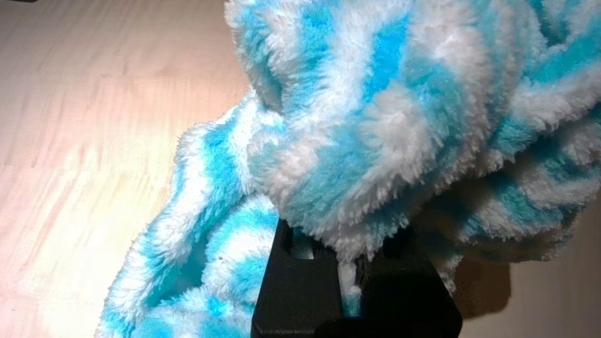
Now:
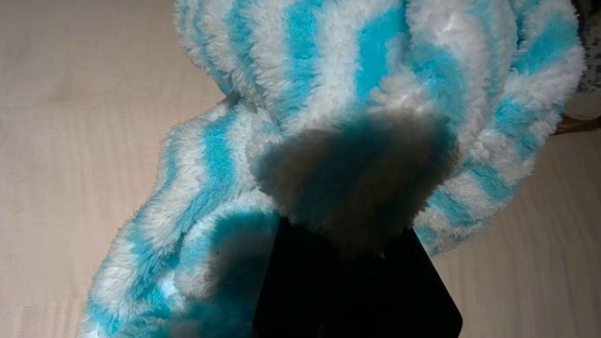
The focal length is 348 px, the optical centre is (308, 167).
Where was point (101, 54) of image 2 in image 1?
[190, 51]
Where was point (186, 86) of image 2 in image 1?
[233, 70]
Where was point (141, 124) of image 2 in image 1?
[203, 89]
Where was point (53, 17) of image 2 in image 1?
[170, 32]
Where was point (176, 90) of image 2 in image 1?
[226, 73]
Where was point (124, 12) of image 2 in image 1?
[207, 30]
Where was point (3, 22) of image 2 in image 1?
[146, 35]
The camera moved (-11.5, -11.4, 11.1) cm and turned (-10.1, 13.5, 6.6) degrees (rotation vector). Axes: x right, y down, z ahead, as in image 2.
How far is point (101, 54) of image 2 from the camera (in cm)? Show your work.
In image 1: (190, 51)
Lens distortion: small
Corrected for the turn = (190, 51) rotated by (10.1, -13.5, -6.6) degrees = (53, -20)
Shift in y = -20 − 54 = -74 px
Pixels from centre = -20 − 167 = -187 px
Depth = (focal length × move down − pixels from centre × move ahead) ÷ shift = (348 × (-11.4) − (-187) × 11.1) ÷ (-74) = (-3967.2 − (-2075.7)) ÷ (-74) = -1891.5 ÷ (-74) = 25.6 cm
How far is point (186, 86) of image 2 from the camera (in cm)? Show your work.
In image 1: (233, 70)
Lens distortion: small
Corrected for the turn = (233, 70) rotated by (10.1, -13.5, -6.6) degrees = (115, 3)
Shift in y = 3 − 86 = -83 px
Pixels from centre = 3 − 167 = -164 px
Depth = (focal length × move down − pixels from centre × move ahead) ÷ shift = (348 × (-11.4) − (-164) × 11.1) ÷ (-83) = (-3967.2 − (-1820.4)) ÷ (-83) = -2146.8 ÷ (-83) = 25.9 cm
